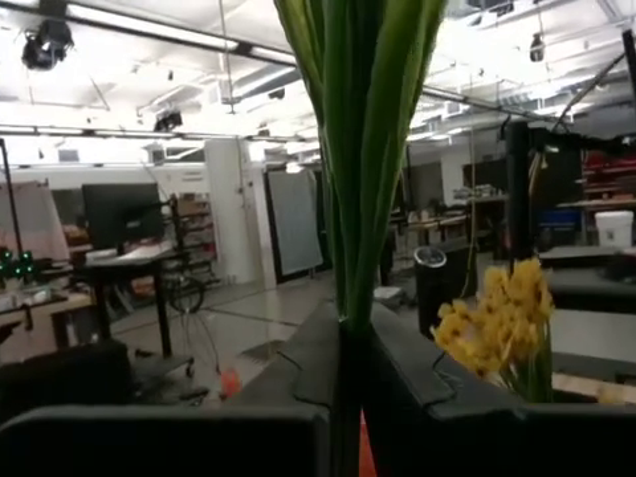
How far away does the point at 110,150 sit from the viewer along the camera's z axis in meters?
4.725

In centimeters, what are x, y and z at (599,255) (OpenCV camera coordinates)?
(70.7, 4.2, 108.2)

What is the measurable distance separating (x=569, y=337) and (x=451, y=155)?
8.171 feet

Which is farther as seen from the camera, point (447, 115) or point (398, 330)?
point (447, 115)

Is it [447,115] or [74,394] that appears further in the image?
[447,115]

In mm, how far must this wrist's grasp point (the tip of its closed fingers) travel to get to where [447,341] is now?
338

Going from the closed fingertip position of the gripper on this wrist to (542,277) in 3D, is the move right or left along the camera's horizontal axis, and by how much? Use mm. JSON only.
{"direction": "right", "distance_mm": 198}

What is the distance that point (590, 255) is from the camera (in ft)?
3.594

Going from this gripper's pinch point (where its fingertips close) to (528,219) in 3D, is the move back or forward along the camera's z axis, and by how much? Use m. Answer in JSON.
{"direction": "forward", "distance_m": 0.983}

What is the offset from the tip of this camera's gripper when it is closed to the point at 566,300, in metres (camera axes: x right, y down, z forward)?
(0.532, 0.114, 0.826)

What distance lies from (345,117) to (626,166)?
20.055ft

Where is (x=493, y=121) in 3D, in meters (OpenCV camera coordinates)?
(1.951, -1.303, 4.803)

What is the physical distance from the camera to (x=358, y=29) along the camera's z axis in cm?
8.1

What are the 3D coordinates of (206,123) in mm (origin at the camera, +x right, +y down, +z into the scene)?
(-1369, -1397, 5221)

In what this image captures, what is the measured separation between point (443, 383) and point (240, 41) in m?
3.006

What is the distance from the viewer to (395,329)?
0.087 metres

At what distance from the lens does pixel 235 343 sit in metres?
3.782

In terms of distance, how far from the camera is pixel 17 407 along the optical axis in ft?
7.047

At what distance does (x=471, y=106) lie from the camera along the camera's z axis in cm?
477.2

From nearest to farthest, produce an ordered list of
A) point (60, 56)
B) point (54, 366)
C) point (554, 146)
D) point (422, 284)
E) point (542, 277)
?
1. point (542, 277)
2. point (554, 146)
3. point (422, 284)
4. point (54, 366)
5. point (60, 56)

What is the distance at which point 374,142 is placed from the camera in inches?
3.29

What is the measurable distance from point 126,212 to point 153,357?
131.7 centimetres

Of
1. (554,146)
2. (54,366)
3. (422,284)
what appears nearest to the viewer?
(554,146)

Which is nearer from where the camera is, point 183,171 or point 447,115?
point 447,115

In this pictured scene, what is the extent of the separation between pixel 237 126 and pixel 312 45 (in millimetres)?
5473

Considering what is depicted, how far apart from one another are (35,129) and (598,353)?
5.089 m

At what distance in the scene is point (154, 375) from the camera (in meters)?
3.138
